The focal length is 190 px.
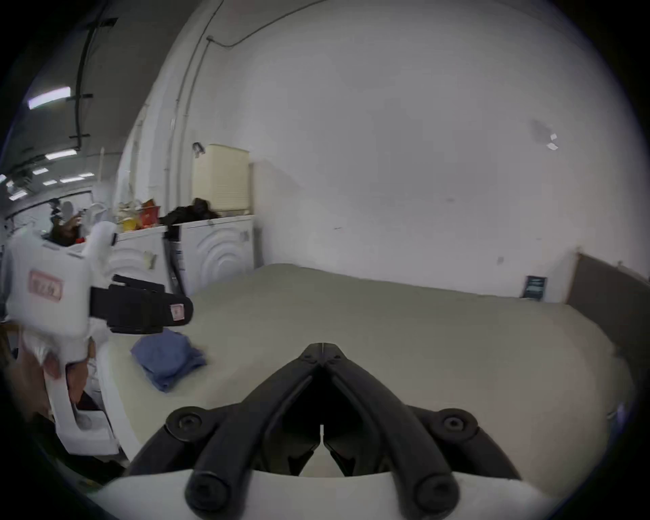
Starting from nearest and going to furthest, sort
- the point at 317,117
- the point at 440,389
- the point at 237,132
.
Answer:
the point at 440,389 → the point at 317,117 → the point at 237,132

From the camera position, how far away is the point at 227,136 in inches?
53.93

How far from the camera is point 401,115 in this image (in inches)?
31.98

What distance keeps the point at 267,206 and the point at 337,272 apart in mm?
698

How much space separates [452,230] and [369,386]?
104.3 cm

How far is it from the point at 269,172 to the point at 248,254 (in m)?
0.609

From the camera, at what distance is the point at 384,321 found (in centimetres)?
64.4

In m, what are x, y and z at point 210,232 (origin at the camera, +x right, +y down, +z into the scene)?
(-0.671, -0.167, 0.993)

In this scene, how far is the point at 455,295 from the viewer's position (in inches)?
32.94

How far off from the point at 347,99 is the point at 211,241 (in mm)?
1193

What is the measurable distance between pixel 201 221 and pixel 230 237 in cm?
23.8

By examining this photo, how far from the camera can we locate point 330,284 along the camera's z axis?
99.9cm

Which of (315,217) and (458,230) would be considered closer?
(458,230)

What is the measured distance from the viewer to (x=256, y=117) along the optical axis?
3.947 feet

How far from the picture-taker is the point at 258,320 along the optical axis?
2.065 feet

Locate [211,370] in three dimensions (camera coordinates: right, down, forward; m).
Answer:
(-0.287, 0.276, 0.378)

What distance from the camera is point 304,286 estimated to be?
0.957 m

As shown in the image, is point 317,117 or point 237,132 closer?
point 317,117

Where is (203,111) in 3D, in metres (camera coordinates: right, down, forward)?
(-1.311, -1.599, 1.375)

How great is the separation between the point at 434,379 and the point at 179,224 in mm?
1229

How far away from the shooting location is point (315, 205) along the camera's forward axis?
116.4 centimetres

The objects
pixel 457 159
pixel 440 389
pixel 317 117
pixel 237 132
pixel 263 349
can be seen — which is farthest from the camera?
pixel 237 132
